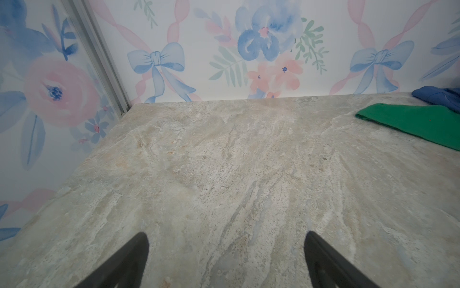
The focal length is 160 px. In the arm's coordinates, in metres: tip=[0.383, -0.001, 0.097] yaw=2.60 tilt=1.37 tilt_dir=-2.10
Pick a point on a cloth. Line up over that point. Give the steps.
Cloth: pixel (417, 123)
Spot straight below the gripper: (231, 287)
Offset right in the image ≈ 0.359 m
Offset up in the image ≈ 0.216 m
Image right, in the arm's axes = (cos(yaw), sin(yaw)) = (cos(2.60), sin(2.60)) = (-0.857, 0.516)
Image up, in the arm's axes = (-sin(yaw), cos(yaw)) = (-0.516, -0.857)
Move = offset right × image right + offset up × image up = 0.359 × (-0.857, 0.516) + 0.216 × (-0.516, -0.857) = (-0.419, 0.000) m
Goal = tip + move = (0.383, -0.001) + (-0.419, 0.000) = (-0.036, -0.001) m
Distance to move = √((-0.419)² + 0.000²) = 0.419 m
Lined up before the move (within 0.02 m)? 0.419 ≥ 0.02, so no
